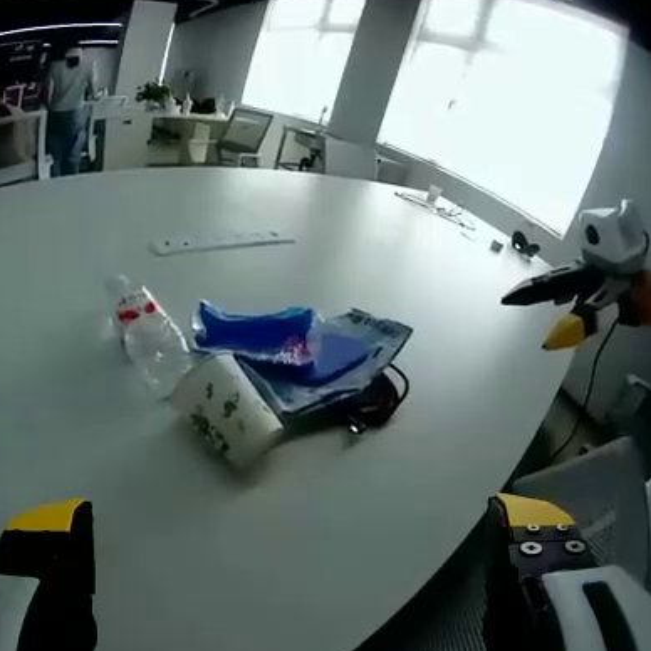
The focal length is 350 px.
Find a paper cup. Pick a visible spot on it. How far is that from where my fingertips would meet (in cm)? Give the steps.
Where the fingertips would meet: at (283, 486), depth ≈ 12.4 cm
Paper cup: at (215, 395), depth ≈ 27.4 cm
Forward = object depth - fingertip depth = 27.4 - 12.4 = 15.0 cm
Right of the fingertips ≈ -5.6 cm
Down from the fingertips ≈ -1.4 cm
Distance = sqrt(forward^2 + right^2 + down^2) = sqrt(15.0^2 + (-5.6)^2 + (-1.4)^2) = 16.1 cm
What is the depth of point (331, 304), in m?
0.540
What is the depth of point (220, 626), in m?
0.185
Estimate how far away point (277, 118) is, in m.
3.384
